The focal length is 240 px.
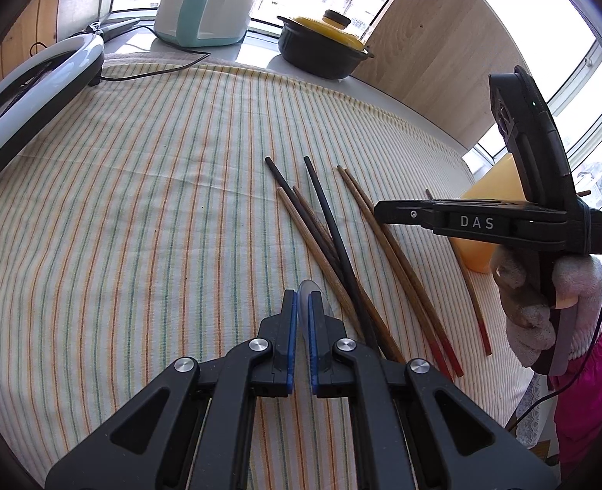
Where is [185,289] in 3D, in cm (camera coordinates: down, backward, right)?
(2.2, -10.8, -5.8)

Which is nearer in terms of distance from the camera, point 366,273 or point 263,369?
point 263,369

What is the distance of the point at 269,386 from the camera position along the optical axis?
0.205ft

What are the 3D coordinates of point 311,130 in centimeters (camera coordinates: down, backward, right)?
(-11.4, -22.0, 1.1)

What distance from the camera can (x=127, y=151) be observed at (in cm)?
12.3

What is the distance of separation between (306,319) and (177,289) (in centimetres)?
7.0

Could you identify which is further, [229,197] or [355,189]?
[355,189]

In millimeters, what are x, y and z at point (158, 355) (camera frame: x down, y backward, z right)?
(52, -87, -66)

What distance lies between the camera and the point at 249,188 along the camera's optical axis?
154 mm

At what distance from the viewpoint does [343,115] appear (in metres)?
0.273

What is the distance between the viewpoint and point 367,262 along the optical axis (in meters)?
0.170

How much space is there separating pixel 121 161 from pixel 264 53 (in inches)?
13.14

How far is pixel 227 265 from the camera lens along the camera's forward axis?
124 millimetres

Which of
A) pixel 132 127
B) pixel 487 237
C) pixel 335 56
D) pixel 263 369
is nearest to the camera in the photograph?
pixel 263 369

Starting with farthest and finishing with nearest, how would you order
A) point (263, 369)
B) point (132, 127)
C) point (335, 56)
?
1. point (335, 56)
2. point (132, 127)
3. point (263, 369)

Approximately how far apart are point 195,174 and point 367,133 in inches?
8.91

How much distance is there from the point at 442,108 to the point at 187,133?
67.2 cm

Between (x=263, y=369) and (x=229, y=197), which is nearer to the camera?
(x=263, y=369)

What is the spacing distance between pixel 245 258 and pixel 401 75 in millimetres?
569

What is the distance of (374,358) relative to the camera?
0.069m

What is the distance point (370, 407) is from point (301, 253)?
0.108 metres

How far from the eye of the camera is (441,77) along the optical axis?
1.366 feet

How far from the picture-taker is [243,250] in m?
0.132
